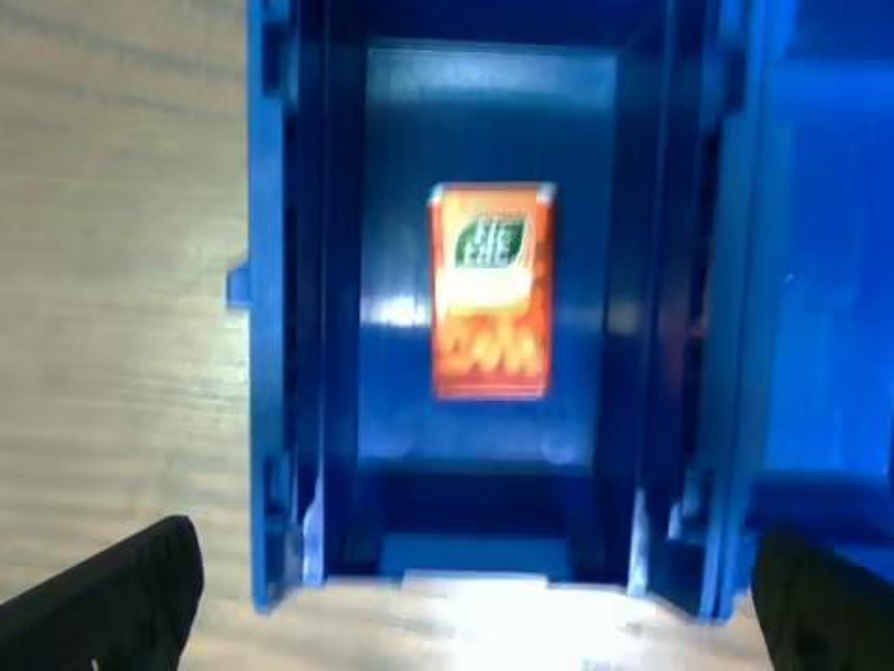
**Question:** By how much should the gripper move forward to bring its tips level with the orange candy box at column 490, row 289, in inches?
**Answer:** The orange candy box at column 490, row 289: 3.5 in.

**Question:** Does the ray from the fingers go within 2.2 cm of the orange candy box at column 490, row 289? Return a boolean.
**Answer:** true

